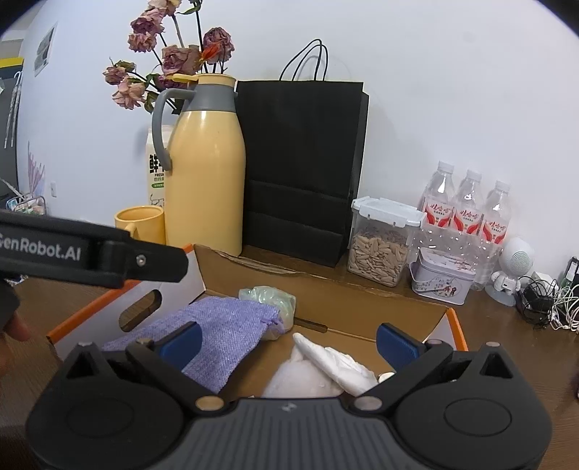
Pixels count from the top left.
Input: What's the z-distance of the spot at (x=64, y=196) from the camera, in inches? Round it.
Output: Depth: 39 inches.
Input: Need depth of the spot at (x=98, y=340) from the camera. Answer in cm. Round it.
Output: It's roughly 19 centimeters from the lens.
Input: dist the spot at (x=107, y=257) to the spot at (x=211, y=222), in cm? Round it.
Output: It's about 32 centimeters.
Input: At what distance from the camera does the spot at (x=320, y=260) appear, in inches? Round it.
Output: Somewhere near 19 inches.
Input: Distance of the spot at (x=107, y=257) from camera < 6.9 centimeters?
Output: no
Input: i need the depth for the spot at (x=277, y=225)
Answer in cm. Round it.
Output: 50 centimeters or so.
